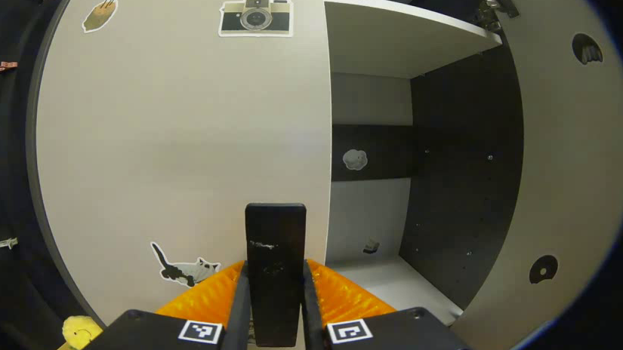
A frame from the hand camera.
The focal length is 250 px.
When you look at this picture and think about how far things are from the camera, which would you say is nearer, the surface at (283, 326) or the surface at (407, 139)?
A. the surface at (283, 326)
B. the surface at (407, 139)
A
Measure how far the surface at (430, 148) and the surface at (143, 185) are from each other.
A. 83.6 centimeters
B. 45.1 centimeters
B
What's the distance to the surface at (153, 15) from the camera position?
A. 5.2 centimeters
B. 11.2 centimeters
B
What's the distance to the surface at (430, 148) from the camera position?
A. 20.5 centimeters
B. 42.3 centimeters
B
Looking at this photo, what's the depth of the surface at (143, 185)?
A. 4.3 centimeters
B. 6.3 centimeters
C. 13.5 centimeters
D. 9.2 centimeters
C
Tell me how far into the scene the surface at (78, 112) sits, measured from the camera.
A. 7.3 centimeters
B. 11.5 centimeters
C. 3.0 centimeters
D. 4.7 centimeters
B
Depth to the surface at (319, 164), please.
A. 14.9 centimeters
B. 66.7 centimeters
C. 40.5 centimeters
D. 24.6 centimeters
A
